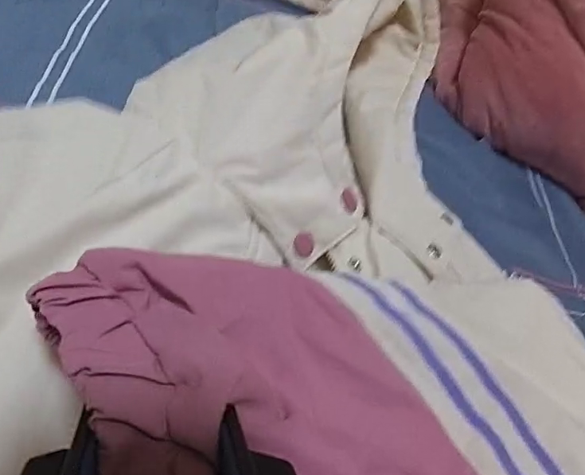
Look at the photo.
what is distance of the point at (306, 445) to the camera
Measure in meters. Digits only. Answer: 0.127
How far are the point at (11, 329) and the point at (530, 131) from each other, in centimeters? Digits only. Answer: 65.0
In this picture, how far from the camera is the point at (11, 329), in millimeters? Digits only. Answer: 174
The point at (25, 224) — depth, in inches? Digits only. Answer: 7.7
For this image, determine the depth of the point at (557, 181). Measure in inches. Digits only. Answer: 26.1
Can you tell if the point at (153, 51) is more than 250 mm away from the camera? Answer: yes
